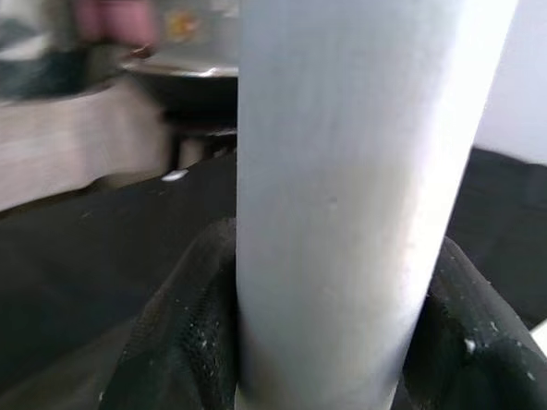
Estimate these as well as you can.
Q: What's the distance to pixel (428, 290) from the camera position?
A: 63mm
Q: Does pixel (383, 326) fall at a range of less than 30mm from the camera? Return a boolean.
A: false
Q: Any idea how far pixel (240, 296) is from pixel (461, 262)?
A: 41mm
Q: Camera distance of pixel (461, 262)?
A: 68mm
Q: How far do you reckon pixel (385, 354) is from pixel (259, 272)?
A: 26mm
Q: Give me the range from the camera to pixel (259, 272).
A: 60mm
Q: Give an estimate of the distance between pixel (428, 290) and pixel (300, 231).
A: 26mm
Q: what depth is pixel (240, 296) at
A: 66mm
